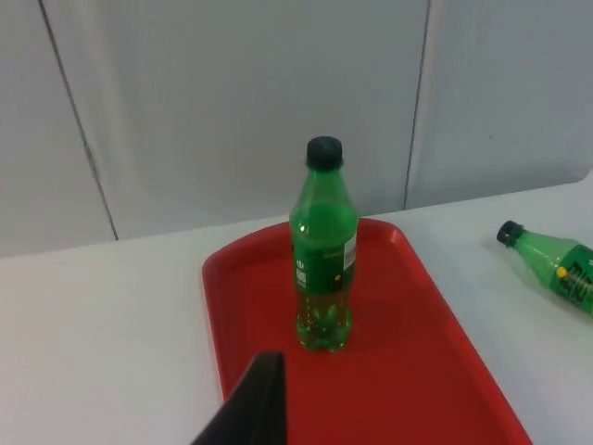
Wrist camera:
[request] Is the 3 cm finger gap too small to fit the bottle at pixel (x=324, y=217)?
[reply] Yes.
[request] the spot where the red tray at pixel (x=409, y=380) is: what camera-relative move (left/right, up/down, forward/back) gets the bottle at pixel (x=324, y=217) there? Measure in cm. Use signs: + is right and down and forward.
[reply] (8.7, 15.9, 8.4)
